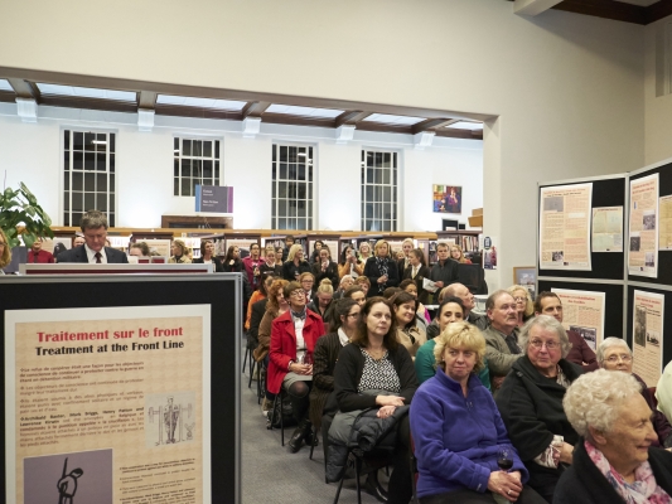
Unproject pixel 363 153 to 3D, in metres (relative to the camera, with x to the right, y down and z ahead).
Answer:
(0.79, -2.80, 16.75)

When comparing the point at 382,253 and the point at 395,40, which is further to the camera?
the point at 382,253

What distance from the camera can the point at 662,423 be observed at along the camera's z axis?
326cm

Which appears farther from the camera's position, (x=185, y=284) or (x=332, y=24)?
(x=332, y=24)

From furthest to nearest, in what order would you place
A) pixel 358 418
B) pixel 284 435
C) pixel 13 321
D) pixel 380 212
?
pixel 380 212
pixel 284 435
pixel 358 418
pixel 13 321

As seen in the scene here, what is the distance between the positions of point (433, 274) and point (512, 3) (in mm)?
3307

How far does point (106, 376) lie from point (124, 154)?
14504 millimetres

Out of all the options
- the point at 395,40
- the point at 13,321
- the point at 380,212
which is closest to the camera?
the point at 13,321

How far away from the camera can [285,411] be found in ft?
17.6

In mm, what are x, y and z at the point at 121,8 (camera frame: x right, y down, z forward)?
(-1901, -2165, 5301)

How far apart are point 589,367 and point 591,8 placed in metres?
5.45

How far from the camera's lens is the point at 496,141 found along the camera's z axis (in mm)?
6807

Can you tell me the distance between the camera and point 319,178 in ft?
52.8

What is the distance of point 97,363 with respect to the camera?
118cm

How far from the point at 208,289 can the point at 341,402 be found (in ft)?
8.09

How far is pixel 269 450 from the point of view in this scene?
479cm

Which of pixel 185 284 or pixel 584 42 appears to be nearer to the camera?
pixel 185 284

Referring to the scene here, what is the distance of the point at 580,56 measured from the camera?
719cm

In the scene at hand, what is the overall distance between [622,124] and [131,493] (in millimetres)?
7638

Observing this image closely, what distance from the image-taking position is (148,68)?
212 inches

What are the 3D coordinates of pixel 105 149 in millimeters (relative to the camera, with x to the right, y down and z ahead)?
(-5730, -2554, 14849)

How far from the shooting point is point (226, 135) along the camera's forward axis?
15288mm

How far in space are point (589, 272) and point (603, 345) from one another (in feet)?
5.76
